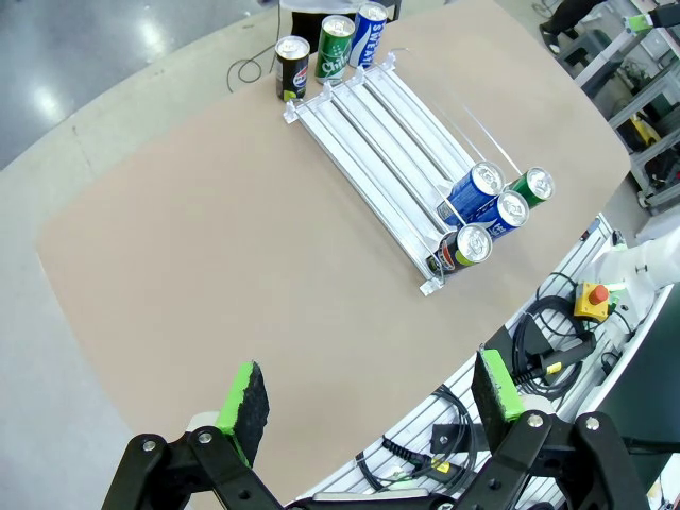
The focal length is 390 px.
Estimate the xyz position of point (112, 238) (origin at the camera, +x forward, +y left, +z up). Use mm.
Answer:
(533, 357, 32)

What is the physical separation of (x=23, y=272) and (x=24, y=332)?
0.257m

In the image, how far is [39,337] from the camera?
1.229m

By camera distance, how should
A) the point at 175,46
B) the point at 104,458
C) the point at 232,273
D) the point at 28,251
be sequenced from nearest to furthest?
the point at 232,273, the point at 104,458, the point at 28,251, the point at 175,46

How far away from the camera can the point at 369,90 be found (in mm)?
656

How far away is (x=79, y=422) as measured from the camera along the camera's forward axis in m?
1.189

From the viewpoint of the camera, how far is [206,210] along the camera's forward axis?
1.859 ft

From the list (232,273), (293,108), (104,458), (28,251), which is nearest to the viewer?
(232,273)

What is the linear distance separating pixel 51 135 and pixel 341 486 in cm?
188.2

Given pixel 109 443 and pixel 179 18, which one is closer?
pixel 109 443

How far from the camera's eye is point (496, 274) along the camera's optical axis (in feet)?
2.030

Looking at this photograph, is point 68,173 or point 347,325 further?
point 68,173

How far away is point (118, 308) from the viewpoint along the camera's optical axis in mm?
513

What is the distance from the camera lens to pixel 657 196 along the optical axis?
1724 mm

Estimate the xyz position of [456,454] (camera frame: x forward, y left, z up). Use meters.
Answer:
(0.664, -0.229, -0.382)

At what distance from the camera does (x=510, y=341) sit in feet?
2.432

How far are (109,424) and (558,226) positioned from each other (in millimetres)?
1593

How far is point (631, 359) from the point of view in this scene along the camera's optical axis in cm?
71.5

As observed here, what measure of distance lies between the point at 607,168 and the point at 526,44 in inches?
14.51

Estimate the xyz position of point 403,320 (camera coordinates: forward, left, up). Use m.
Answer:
(0.577, -0.098, -0.093)

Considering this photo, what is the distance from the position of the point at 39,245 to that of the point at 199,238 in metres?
0.295

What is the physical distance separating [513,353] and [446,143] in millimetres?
446

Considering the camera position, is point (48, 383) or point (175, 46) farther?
point (175, 46)
